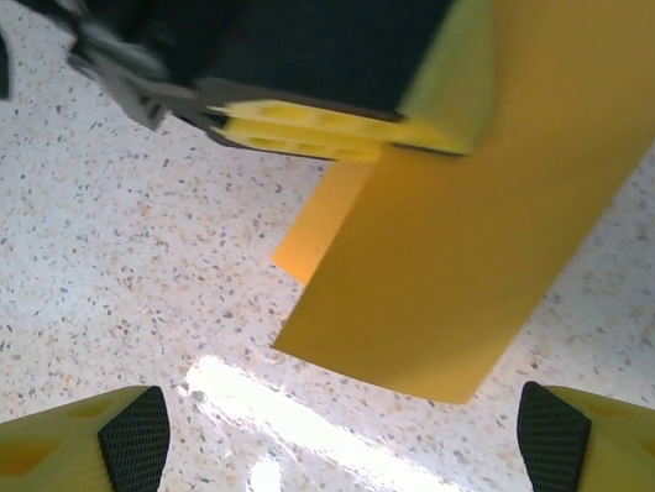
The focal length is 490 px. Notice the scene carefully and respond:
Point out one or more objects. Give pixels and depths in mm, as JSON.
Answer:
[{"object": "table", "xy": [87, 250], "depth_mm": 238}]

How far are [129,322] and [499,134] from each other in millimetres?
183

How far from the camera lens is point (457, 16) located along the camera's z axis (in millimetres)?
93

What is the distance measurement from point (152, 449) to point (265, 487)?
132 mm

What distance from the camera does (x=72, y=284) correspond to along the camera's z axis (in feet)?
0.784

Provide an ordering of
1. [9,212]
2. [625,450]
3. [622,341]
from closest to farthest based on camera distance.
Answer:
1. [625,450]
2. [622,341]
3. [9,212]

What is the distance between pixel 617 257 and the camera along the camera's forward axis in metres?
0.170

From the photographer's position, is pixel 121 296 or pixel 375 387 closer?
pixel 375 387

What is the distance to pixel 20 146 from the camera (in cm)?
25.4

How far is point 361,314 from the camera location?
136 mm

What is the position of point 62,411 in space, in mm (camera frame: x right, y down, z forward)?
(-43, 27, 80)

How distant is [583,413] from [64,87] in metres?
0.269

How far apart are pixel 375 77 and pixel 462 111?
3.0cm

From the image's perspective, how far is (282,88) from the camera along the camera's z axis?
84 mm

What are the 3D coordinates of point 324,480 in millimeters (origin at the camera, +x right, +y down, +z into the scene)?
(-1, 94, 197)

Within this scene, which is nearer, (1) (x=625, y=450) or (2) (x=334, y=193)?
(1) (x=625, y=450)

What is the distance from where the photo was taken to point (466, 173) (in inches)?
5.18

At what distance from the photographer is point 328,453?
0.646 feet
